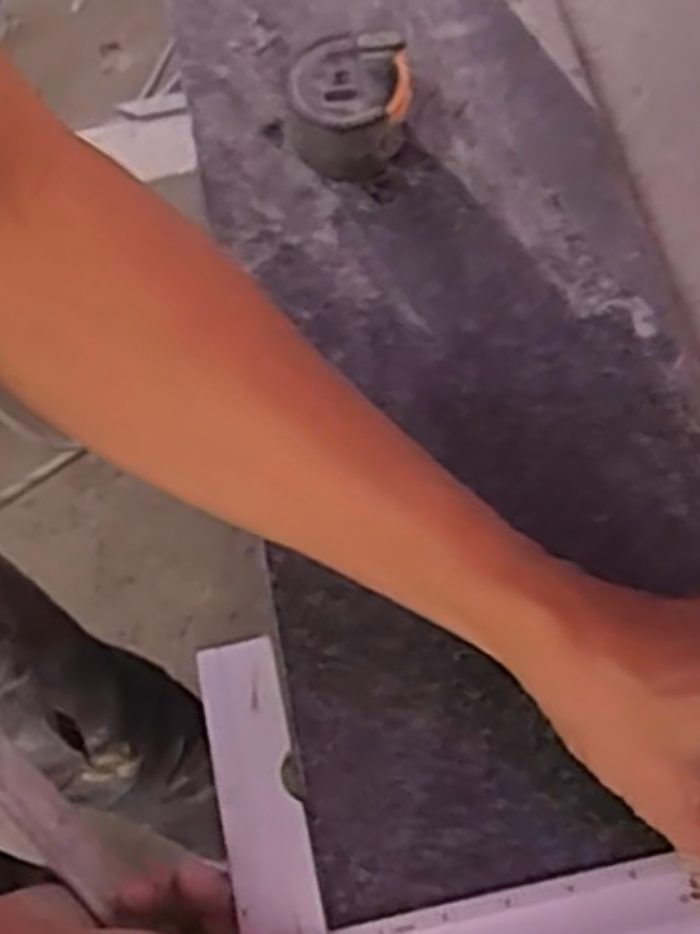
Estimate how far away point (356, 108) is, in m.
0.580
